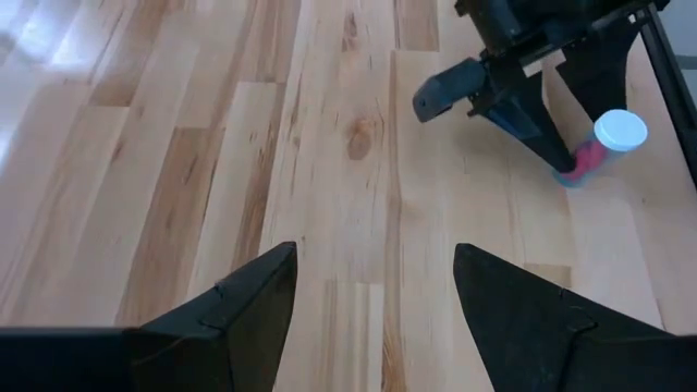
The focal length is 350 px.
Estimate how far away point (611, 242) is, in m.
0.24
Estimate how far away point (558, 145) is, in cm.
23.0
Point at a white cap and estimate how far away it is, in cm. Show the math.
Pixel: (621, 130)
Edges: (604, 114), (637, 147)
Size in the image = √((637 - 604)² + (147 - 114)²) = 47 px
Actual size ≈ 2.6 cm
Depth = focal length × actual size / size in the image = 350 × 2.6 / 47 = 19.4 cm
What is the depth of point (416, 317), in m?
0.23
